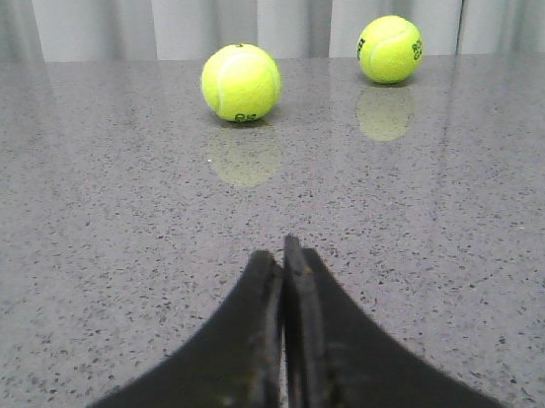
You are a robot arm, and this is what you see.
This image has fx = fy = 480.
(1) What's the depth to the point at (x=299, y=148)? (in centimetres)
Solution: 37.3
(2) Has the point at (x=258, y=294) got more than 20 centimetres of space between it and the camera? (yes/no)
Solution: No
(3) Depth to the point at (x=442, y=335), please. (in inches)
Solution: 8.0
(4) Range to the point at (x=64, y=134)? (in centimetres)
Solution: 43.2
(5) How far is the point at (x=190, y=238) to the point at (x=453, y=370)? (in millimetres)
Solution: 150
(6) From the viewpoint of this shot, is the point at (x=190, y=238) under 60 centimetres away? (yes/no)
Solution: Yes
